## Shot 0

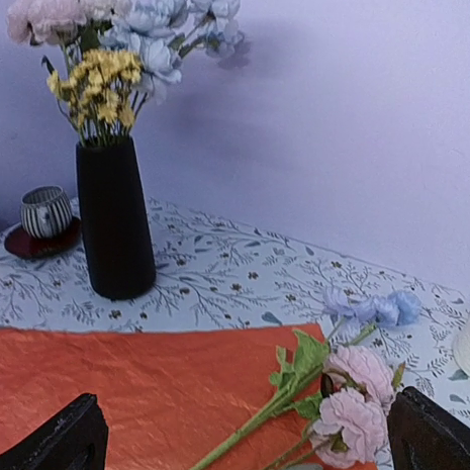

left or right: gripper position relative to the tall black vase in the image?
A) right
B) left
A
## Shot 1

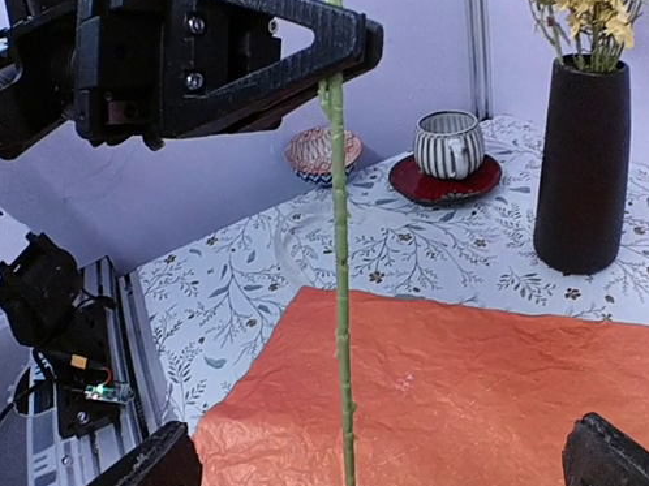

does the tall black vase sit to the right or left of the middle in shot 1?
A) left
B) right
B
